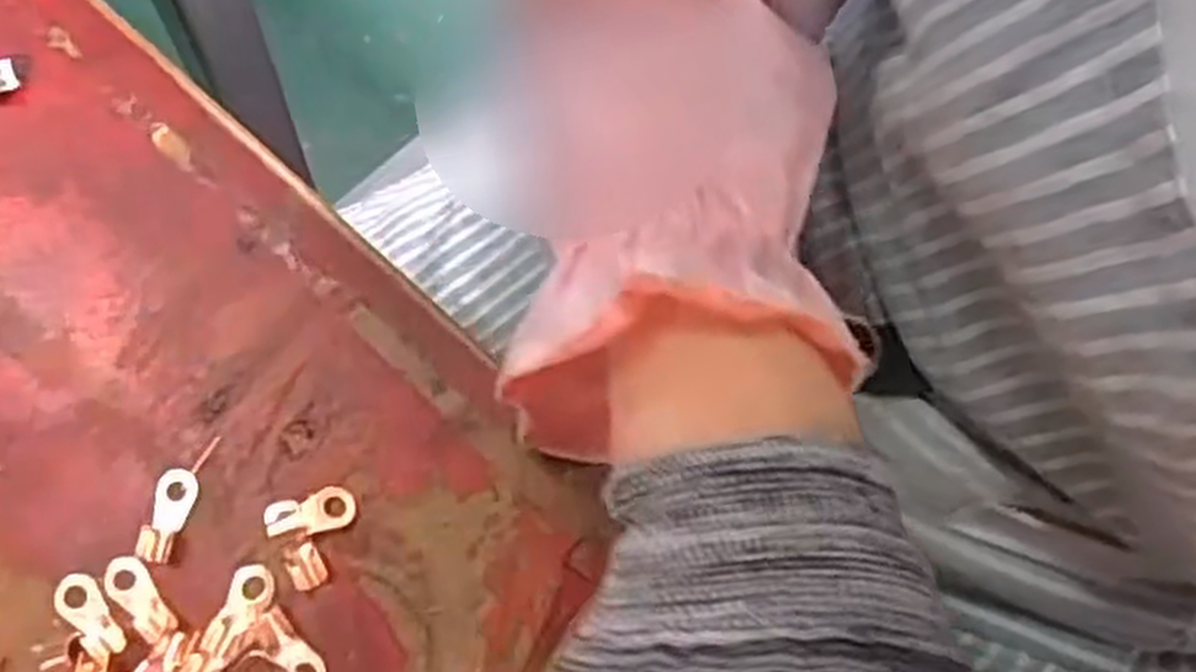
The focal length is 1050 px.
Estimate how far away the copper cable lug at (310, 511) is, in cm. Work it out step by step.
Edge pixels: (263, 525), (356, 502)
True size ≈ 2.7 cm
Size in pixels = √((356 - 263)² + (525 - 502)²) = 96 px
Depth = focal length · true size / size in pixels = 1050 · 2.7 / 96 = 29.5 cm
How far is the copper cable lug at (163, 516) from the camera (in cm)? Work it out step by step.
Edge pixels: (185, 468), (152, 564)
True size ≈ 2.9 cm
Size in pixels = √((185 - 152)² + (564 - 468)²) = 102 px
Depth = focal length · true size / size in pixels = 1050 · 2.9 / 102 = 29.9 cm
